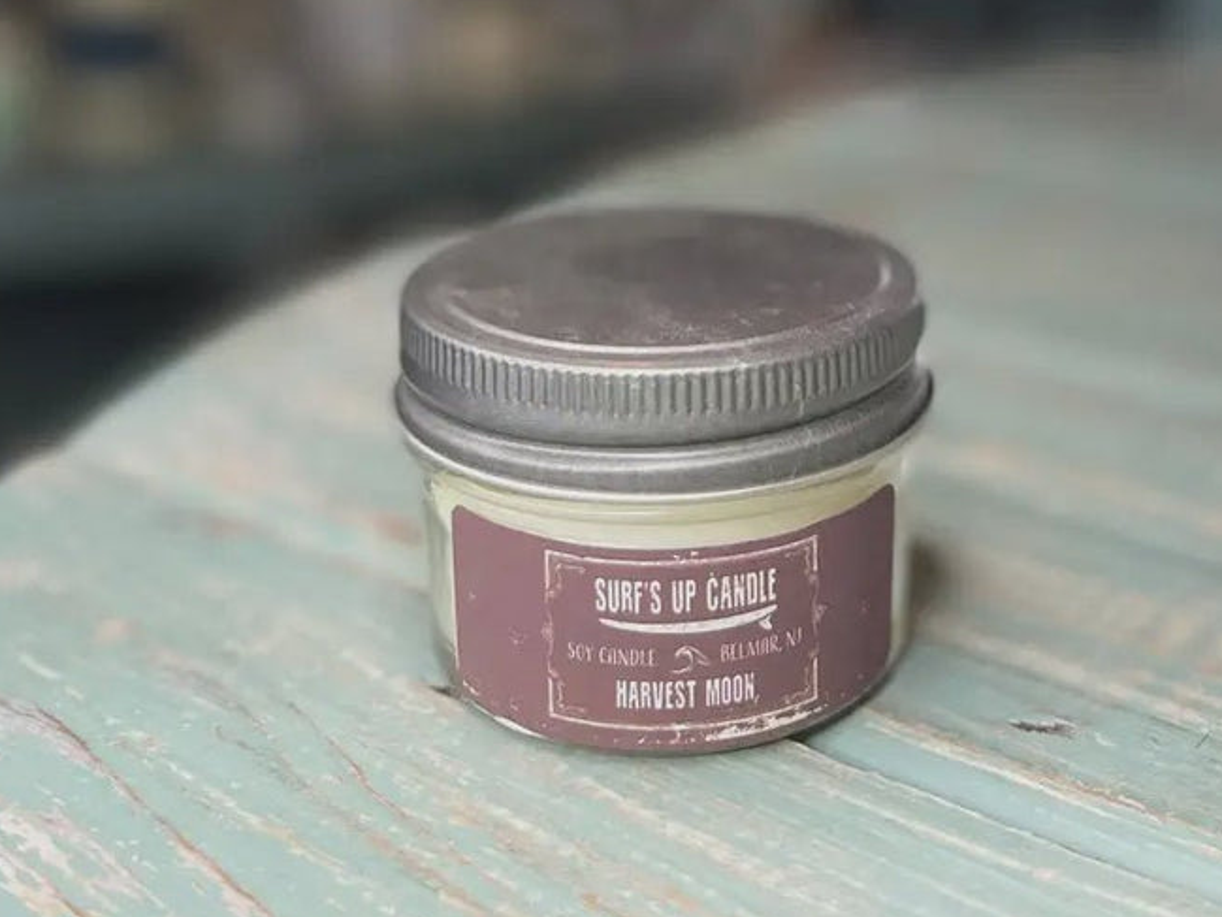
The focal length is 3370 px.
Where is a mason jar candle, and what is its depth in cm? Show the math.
Position in the image: (663, 471)
Edges: (643, 209), (690, 748)
Size in pixels = √((690 - 643)² + (748 - 209)²) = 541 px
Actual size ≈ 7.2 cm
Depth = focal length · actual size / size in pixels = 3370 · 7.2 / 541 = 44.9 cm
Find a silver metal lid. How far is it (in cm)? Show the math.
Position in the image: (656, 336)
Edges: (401, 347), (919, 321)
Size in pixels = √((919 - 401)² + (347 - 321)²) = 519 px
Actual size ≈ 7.0 cm
Depth = focal length · actual size / size in pixels = 3370 · 7.0 / 519 = 45.5 cm
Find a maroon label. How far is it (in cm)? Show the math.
Position in the image: (675, 629)
Edges: (458, 641), (885, 618)
Size in pixels = √((885 - 458)² + (641 - 618)²) = 428 px
Actual size ≈ 5.7 cm
Depth = focal length · actual size / size in pixels = 3370 · 5.7 / 428 = 44.9 cm
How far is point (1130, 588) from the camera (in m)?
0.502
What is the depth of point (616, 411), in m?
0.438
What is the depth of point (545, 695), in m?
0.447
